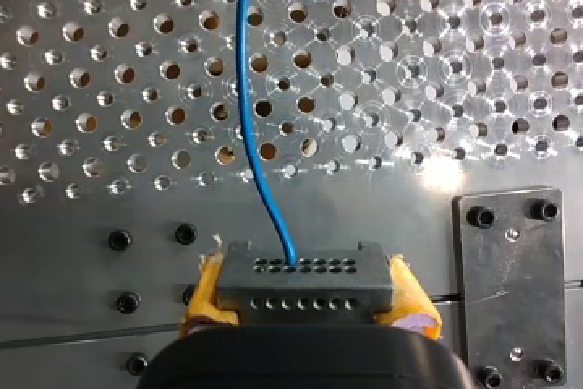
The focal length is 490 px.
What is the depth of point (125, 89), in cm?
22.1
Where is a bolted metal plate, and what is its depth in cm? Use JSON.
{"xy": [510, 250], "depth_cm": 23.5}
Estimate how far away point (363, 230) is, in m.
0.236
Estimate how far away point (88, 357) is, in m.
0.236
